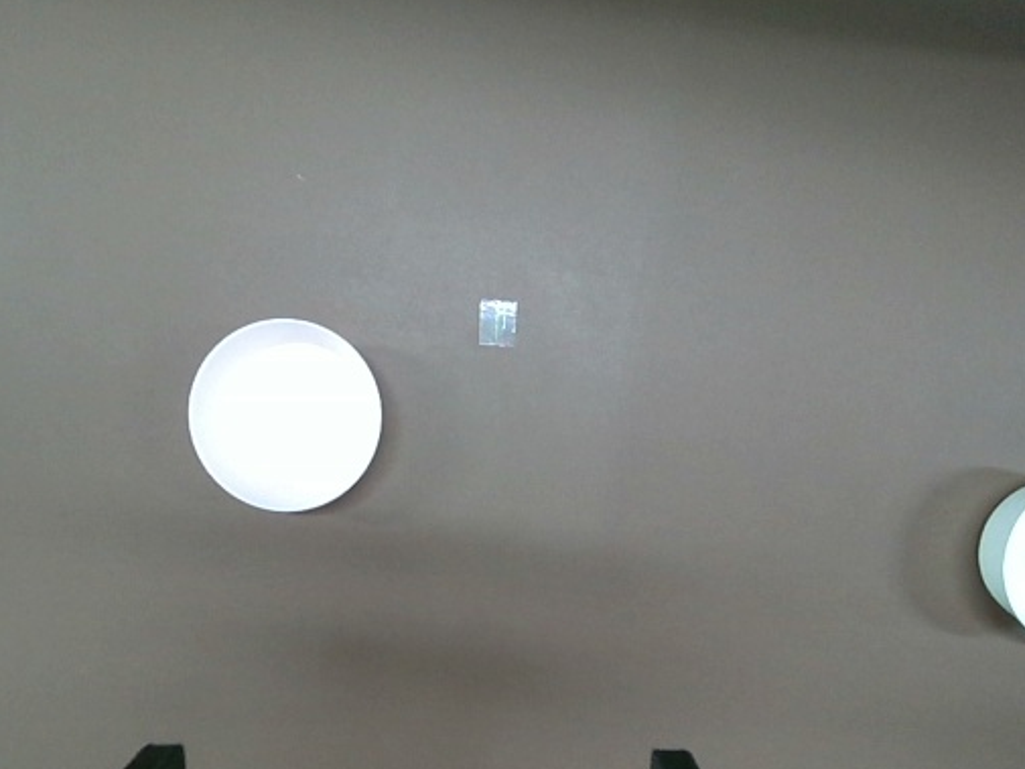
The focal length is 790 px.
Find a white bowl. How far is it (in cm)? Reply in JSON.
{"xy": [287, 412], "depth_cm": 52.5}
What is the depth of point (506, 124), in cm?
50.6
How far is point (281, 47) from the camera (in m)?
0.499
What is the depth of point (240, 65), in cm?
50.1
